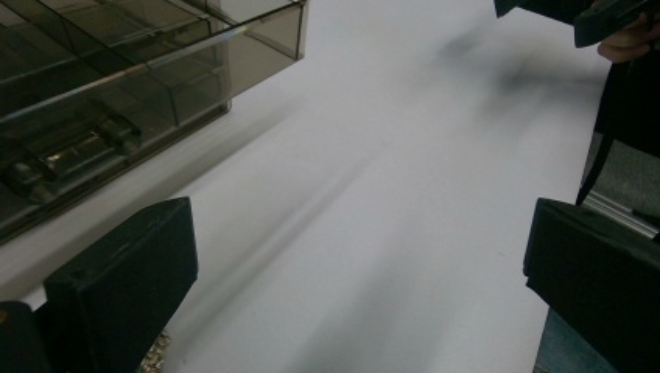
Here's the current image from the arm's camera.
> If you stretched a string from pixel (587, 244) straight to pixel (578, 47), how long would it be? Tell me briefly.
approx 23.6 centimetres
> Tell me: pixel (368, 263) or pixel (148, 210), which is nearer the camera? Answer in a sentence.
Pixel (148, 210) is closer.
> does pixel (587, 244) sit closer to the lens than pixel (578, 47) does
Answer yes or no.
Yes
